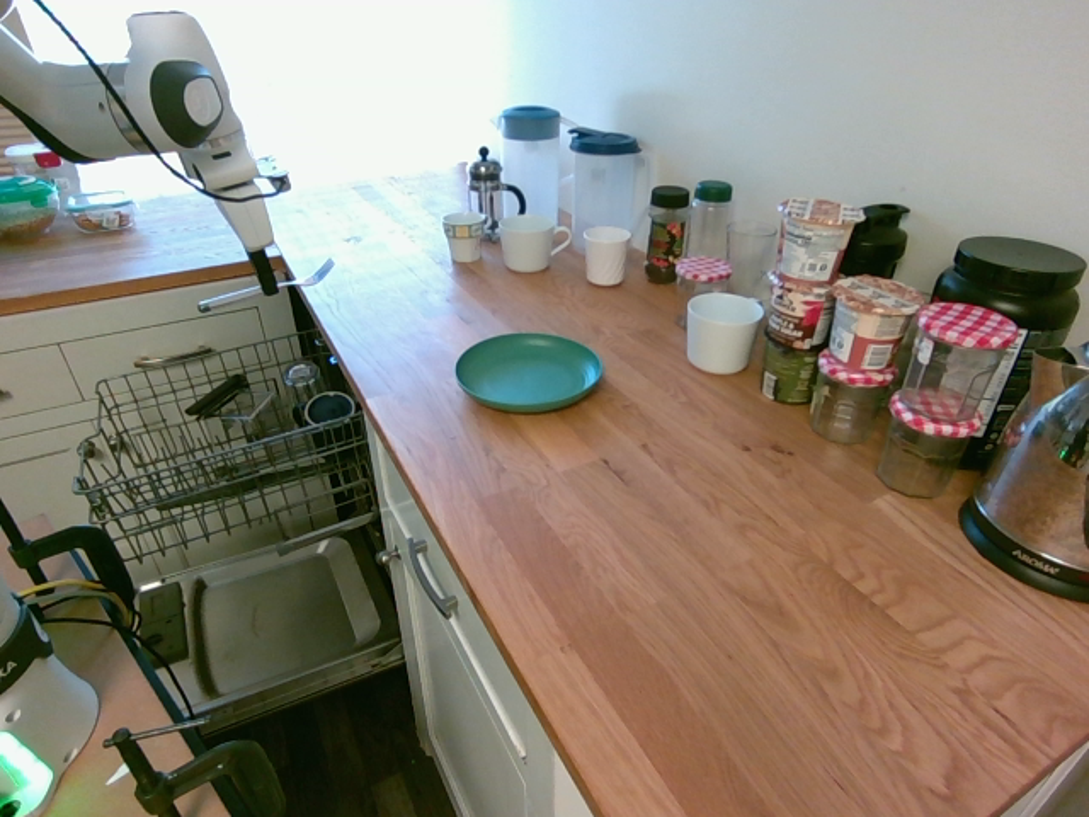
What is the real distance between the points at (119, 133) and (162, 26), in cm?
13.0
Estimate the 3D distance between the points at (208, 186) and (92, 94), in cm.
13.4
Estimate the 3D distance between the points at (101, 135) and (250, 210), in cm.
16.0
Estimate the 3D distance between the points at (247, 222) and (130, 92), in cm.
17.3
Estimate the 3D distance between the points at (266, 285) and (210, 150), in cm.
19.9
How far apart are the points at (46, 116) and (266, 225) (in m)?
0.23
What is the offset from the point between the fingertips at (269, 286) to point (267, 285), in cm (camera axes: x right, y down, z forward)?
0.3, 0.0, -1.3
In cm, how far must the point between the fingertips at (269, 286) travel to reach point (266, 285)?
1.4
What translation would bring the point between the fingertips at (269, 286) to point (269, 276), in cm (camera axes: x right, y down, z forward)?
0.8, -1.1, -2.0
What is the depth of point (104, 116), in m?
0.68
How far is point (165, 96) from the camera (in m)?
0.68
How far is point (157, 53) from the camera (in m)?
0.69
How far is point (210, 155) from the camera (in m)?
0.79
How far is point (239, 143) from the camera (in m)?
0.81
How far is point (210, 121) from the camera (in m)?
0.73
